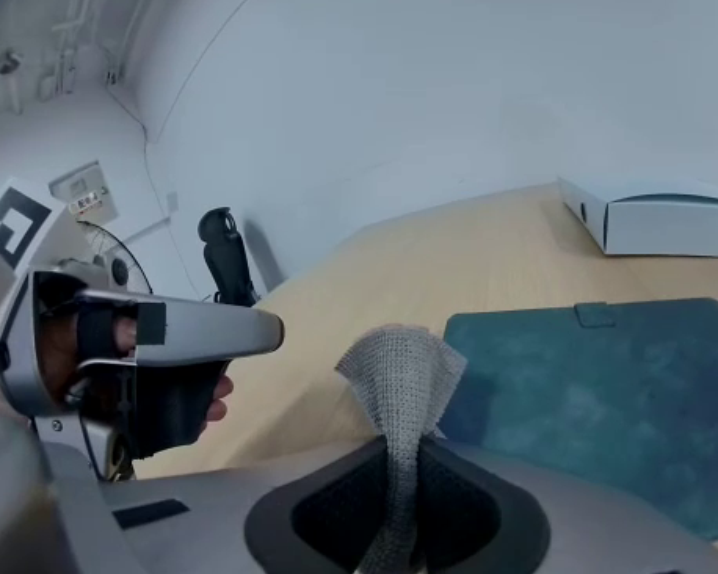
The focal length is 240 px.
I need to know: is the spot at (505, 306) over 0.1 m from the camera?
Yes

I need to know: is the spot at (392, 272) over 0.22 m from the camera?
Yes

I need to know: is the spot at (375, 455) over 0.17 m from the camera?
No

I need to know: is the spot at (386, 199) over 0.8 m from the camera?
Yes

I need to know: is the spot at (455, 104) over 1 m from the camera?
No

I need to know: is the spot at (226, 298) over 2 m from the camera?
No

